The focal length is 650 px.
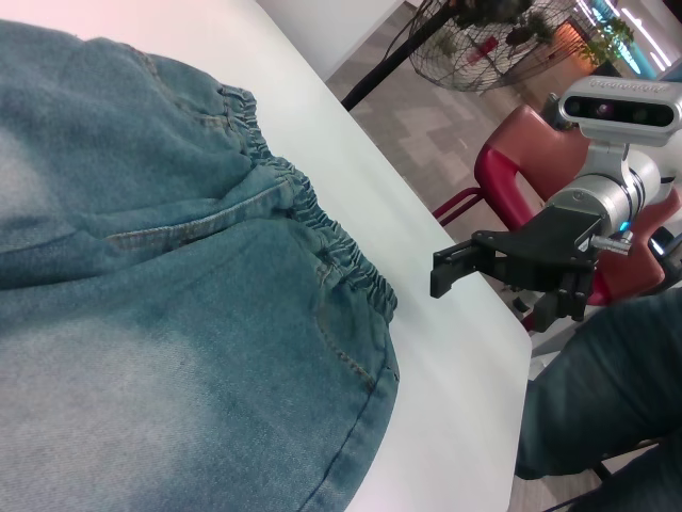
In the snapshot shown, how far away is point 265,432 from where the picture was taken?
32.5cm

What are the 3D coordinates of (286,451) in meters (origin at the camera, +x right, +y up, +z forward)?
(-0.024, -0.097, 0.328)

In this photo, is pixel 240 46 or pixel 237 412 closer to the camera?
pixel 237 412

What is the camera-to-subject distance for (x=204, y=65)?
612mm

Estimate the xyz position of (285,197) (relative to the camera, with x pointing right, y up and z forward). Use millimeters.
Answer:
(-34, 43, 456)

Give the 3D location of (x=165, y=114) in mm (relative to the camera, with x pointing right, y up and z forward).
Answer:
(-103, 89, 402)

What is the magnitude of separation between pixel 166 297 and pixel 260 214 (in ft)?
0.39

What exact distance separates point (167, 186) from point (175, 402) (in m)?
0.14

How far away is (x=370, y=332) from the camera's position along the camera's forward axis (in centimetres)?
46.5

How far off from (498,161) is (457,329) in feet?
3.65

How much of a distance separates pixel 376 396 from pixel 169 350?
15.8 cm

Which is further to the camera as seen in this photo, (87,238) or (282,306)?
(282,306)

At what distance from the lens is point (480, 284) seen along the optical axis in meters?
0.79

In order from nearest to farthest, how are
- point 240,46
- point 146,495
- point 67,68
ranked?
point 146,495 → point 67,68 → point 240,46

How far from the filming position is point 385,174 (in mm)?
808

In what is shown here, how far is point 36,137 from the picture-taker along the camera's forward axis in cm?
32.9

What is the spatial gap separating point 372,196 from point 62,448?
0.51m

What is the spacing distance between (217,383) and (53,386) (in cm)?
8.4

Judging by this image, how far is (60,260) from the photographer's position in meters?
0.26

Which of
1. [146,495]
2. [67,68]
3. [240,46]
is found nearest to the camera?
[146,495]

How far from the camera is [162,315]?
0.32 metres

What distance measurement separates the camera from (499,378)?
63.7 centimetres
